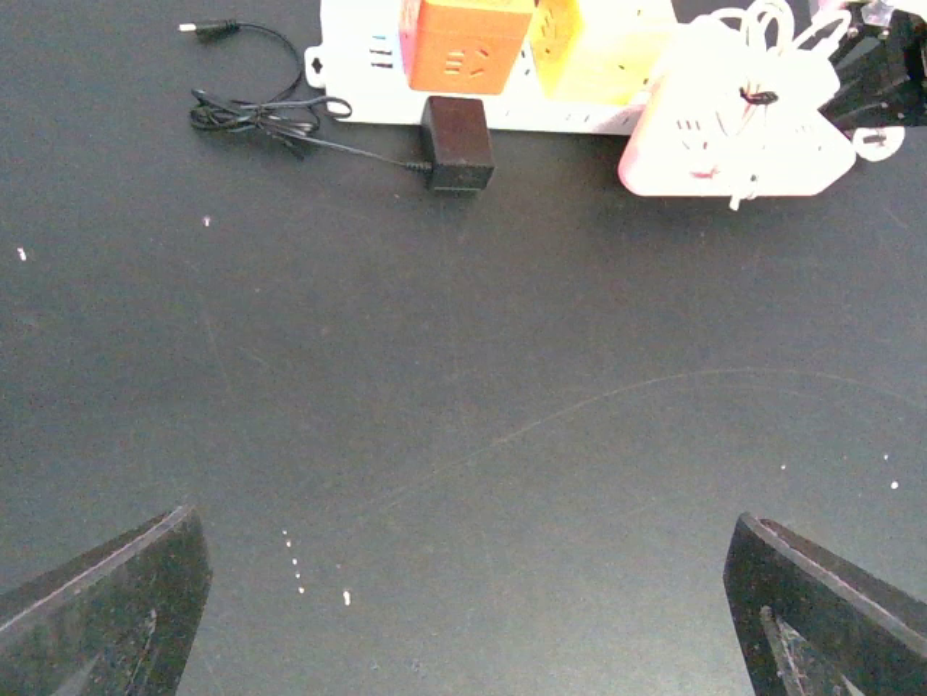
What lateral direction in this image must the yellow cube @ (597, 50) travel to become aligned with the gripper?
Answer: left
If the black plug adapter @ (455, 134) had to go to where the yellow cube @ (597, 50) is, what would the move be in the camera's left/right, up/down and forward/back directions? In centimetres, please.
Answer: 7.9 cm to the right, 4.5 cm up, 0.6 cm back
